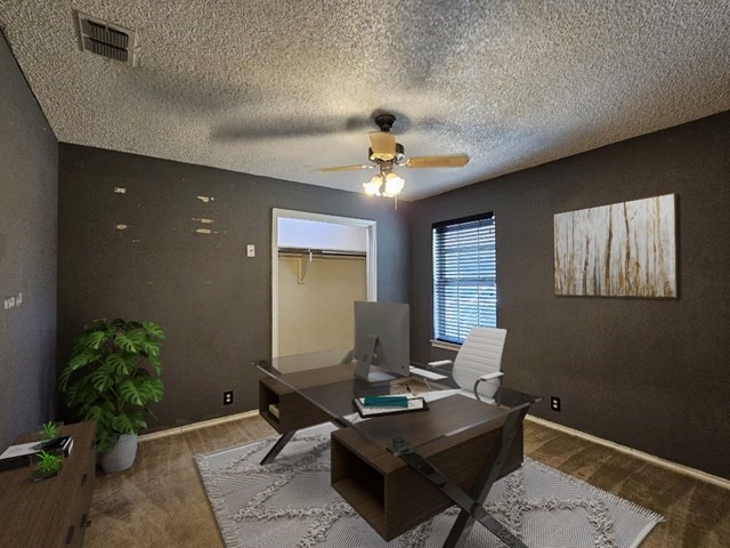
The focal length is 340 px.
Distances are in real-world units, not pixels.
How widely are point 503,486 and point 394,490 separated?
3.93 feet

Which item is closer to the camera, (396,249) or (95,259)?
(95,259)

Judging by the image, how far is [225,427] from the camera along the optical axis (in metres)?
3.07

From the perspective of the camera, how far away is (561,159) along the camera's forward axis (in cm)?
301

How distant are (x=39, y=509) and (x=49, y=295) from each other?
6.02 ft

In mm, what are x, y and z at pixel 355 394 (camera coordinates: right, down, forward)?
(-53, 659, 1878)

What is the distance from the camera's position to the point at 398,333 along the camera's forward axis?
1957 mm

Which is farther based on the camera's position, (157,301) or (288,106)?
(157,301)

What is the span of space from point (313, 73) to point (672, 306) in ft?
9.21

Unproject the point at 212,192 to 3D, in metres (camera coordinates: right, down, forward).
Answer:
(-1.43, -0.77, 3.22)

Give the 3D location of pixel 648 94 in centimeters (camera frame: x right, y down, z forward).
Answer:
(164, -104, 199)

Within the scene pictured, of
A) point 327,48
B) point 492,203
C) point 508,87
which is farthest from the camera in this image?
point 492,203

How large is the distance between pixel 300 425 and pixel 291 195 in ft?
7.66

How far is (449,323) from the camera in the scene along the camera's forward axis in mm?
4148

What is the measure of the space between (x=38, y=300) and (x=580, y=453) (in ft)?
12.7

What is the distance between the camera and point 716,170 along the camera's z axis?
7.28ft

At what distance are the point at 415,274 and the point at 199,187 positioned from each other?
2720 mm

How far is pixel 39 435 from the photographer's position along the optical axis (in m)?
1.61

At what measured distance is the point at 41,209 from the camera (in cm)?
219

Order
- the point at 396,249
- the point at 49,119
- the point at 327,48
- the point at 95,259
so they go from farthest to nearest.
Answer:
the point at 396,249 → the point at 95,259 → the point at 49,119 → the point at 327,48

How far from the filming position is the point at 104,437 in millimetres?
2217

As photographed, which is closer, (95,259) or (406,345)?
(406,345)

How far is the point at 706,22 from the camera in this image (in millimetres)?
1427
